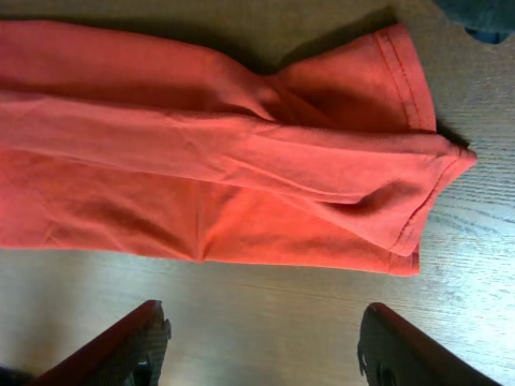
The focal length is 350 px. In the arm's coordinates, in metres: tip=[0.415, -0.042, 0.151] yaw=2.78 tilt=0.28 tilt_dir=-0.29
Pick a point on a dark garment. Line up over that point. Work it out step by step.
Dark garment: at (494, 19)
Going straight down, the gripper lands at: (322, 165)
Offset right in the image ≈ 0.064 m
Offset up in the image ≈ 0.076 m
Image right, in the arm's axes = (cos(yaw), sin(yaw)) = (cos(2.78), sin(2.78)) = (-0.935, 0.354)
Image up, in the arm's axes = (-sin(yaw), cos(yaw)) = (-0.354, -0.935)
Move = offset right · image right + offset up · image up = 0.064 · (-0.935, 0.354) + 0.076 · (-0.354, -0.935) = (-0.087, -0.048) m
Goal = tip + move = (0.415, -0.042) + (-0.087, -0.048) = (0.328, -0.090) m
Length of the move = √((-0.087)² + (-0.048)²) = 0.099 m
Already lined up (within 0.02 m)? 0.099 ≥ 0.02, so no
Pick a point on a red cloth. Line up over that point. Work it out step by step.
Red cloth: at (133, 149)
Going straight down, the gripper lands at: (322, 165)
Offset right in the image ≈ -0.129 m
Offset up in the image ≈ -0.005 m, ignoring height (the point only appears above the landing spot because of the viewpoint)
Image right, in the arm's axes = (cos(yaw), sin(yaw)) = (cos(2.78), sin(2.78)) = (-0.935, 0.354)
Image up, in the arm's axes = (-sin(yaw), cos(yaw)) = (-0.354, -0.935)
Move = offset right · image right + offset up · image up = -0.129 · (-0.935, 0.354) + (-0.005) · (-0.354, -0.935) = (0.122, -0.041) m
Goal = tip + move = (0.415, -0.042) + (0.122, -0.041) = (0.537, -0.083) m
Length of the move = √(0.122² + (-0.041)²) = 0.129 m
Already lined up (within 0.02 m)? 0.129 ≥ 0.02, so no
